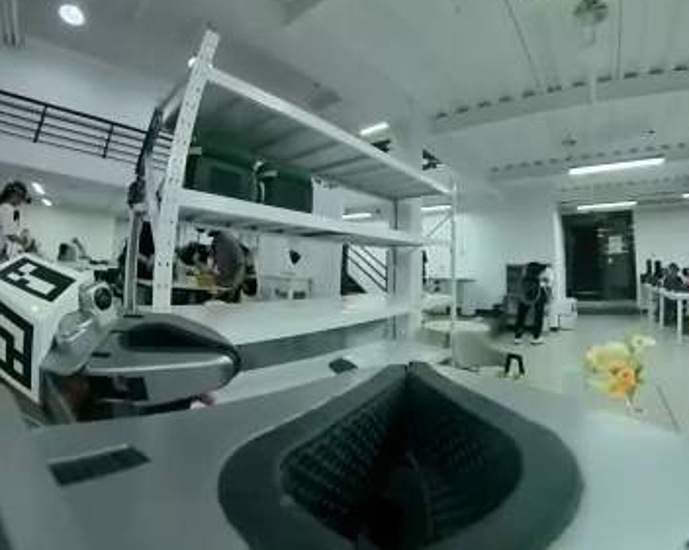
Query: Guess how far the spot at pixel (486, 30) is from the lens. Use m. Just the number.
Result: 1.51
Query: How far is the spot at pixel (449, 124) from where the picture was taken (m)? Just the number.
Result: 2.82
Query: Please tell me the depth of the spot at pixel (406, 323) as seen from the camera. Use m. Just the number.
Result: 2.73
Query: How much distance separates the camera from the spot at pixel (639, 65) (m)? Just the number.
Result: 1.31
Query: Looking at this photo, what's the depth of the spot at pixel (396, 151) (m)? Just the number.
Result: 2.76
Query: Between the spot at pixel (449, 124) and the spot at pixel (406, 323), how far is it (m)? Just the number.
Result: 2.19
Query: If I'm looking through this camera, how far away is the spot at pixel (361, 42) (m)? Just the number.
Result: 1.87
